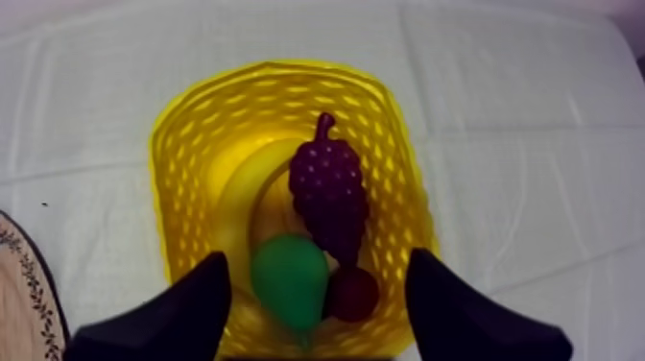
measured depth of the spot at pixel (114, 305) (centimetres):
29
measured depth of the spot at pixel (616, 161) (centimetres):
42
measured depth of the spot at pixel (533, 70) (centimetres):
42
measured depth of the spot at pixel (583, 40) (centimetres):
46
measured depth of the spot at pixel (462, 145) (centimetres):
38
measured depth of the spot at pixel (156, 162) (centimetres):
22
